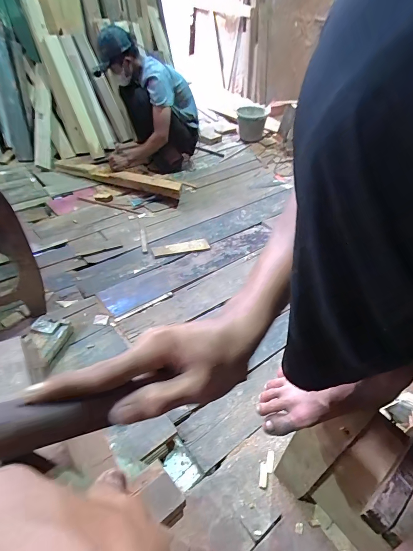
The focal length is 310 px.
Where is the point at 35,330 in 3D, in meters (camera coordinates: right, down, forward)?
(-0.591, 0.195, 1.072)

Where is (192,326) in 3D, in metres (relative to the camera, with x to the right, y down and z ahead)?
(-0.012, 0.043, 0.252)

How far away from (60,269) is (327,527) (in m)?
1.367

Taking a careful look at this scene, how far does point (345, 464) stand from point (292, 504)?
301mm

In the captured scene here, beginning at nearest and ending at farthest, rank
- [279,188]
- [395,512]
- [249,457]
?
[395,512], [249,457], [279,188]

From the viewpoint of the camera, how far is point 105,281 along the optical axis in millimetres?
1377

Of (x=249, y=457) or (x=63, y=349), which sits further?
(x=63, y=349)

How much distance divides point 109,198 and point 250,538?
1796mm

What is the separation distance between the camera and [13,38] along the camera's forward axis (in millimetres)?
2233

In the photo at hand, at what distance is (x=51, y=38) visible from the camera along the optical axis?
1.945 metres

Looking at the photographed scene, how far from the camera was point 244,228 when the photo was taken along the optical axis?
1.775 metres

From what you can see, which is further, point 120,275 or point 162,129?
point 162,129

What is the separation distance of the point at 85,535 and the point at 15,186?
2.329 meters

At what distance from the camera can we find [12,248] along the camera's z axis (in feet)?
3.473

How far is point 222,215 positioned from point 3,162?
159.6 cm

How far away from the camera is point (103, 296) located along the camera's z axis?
1.310 metres

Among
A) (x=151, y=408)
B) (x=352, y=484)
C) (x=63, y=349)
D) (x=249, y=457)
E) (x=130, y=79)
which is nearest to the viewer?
(x=151, y=408)

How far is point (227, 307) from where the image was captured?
0.285 m

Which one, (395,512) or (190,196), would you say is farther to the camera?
(190,196)

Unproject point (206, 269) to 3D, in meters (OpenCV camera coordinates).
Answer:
(0.001, -0.022, 1.499)

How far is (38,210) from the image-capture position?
5.978 feet

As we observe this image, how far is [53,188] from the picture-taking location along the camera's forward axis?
201.8 centimetres

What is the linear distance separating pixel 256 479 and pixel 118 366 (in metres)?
0.793
